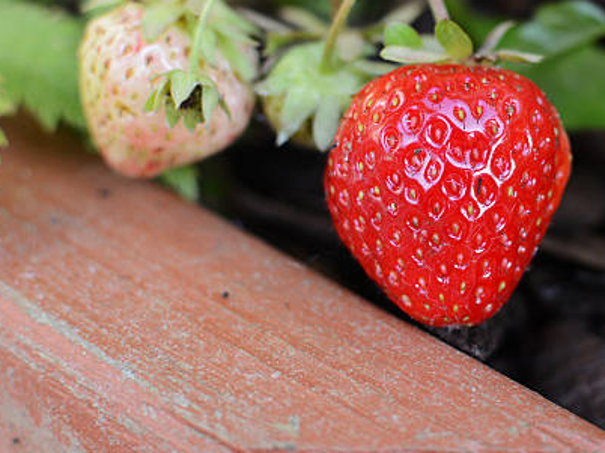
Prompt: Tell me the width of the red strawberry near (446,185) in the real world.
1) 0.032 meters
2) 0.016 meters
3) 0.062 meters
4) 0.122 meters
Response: 1

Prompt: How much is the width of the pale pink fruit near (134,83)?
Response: 0.024 meters.

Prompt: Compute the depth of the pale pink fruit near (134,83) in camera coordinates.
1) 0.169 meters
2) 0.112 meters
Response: 1

